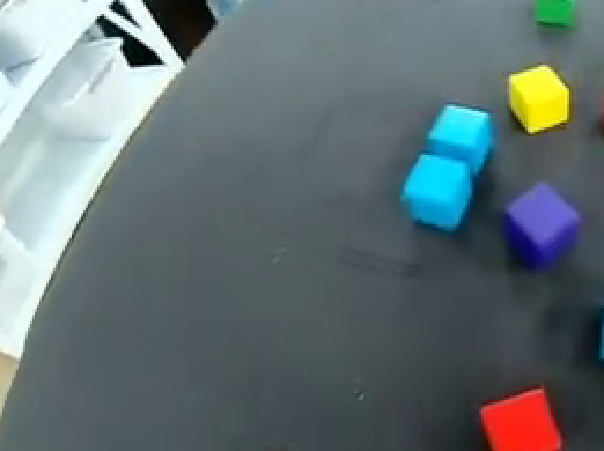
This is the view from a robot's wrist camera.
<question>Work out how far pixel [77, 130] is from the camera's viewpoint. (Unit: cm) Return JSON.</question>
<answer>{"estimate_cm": 163.4}</answer>
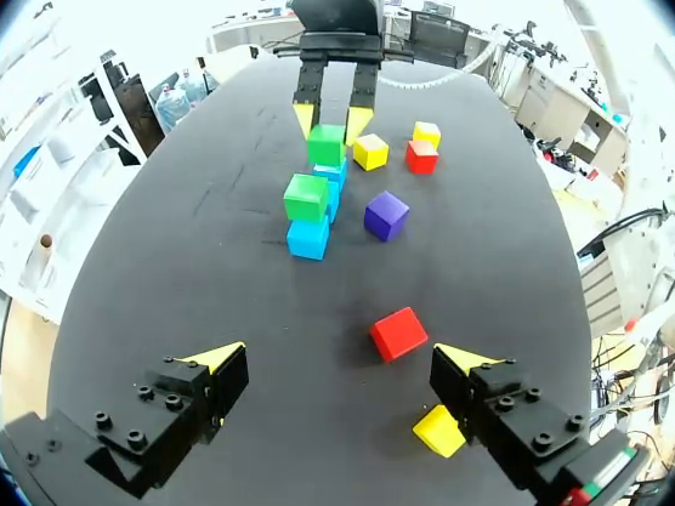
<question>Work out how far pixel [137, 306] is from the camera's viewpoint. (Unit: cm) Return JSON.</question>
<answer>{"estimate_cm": 20.7}</answer>
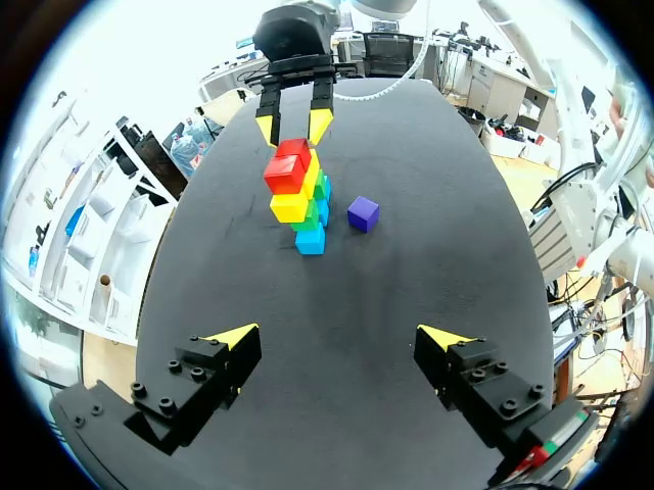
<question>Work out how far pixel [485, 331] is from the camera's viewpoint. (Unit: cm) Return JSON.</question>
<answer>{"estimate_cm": 20.2}</answer>
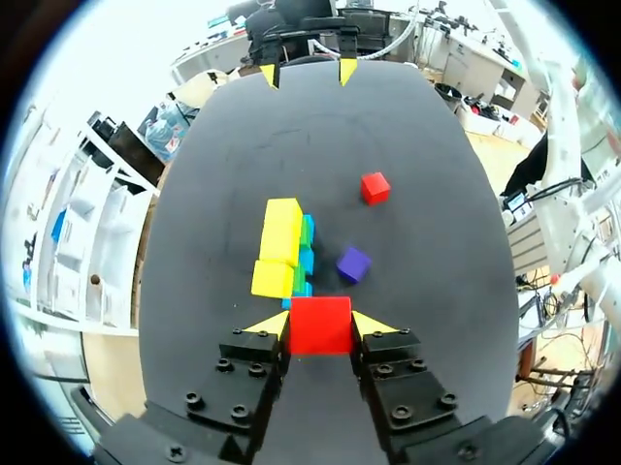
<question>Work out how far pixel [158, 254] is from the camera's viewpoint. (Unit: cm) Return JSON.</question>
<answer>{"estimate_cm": 30.0}</answer>
